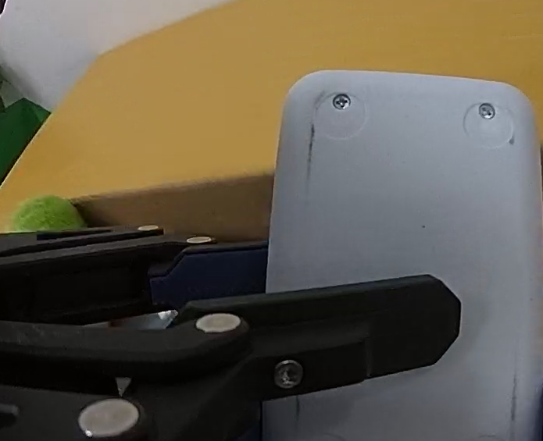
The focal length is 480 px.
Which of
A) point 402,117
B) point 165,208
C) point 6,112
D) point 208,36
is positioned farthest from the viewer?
point 6,112

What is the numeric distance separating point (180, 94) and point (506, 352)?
0.511 metres

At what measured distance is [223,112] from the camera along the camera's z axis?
18.19 inches

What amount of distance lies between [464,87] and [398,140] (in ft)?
0.075

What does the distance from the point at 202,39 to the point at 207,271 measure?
0.585m

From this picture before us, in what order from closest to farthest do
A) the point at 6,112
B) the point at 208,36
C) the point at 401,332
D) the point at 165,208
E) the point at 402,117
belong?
the point at 401,332
the point at 402,117
the point at 165,208
the point at 208,36
the point at 6,112

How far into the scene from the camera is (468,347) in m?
0.092

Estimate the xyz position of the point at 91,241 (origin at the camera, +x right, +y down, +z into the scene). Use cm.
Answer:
(-5.3, 0.6, 13.4)

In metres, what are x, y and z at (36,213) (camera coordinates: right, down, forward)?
(-0.159, -0.005, 0.292)

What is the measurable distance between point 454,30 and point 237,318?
1.261 feet

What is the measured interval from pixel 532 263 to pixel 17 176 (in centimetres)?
76.9

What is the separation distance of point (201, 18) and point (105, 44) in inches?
10.92

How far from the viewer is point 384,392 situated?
9.3cm

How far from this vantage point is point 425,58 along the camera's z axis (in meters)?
0.365

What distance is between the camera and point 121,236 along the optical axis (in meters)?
0.136

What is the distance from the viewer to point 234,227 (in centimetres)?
25.6

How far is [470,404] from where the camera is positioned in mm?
88

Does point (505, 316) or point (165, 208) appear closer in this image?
point (505, 316)

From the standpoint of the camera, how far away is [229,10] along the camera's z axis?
675 millimetres

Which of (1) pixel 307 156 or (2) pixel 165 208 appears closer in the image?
(1) pixel 307 156

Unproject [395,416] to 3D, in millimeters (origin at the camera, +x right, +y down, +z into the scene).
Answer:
(24, 41, 91)

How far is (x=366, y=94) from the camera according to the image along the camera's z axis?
0.365ft

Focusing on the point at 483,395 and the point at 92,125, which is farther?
the point at 92,125
